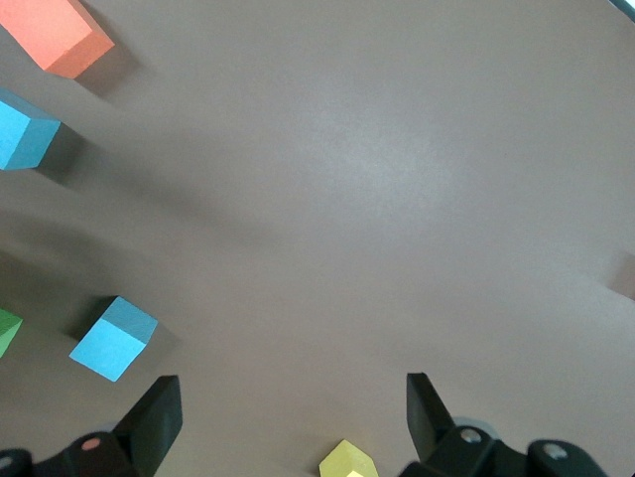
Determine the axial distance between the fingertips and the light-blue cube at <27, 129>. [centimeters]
22.3 cm from the fingertips.
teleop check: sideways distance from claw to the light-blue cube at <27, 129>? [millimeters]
It comes to 269 mm to the left.
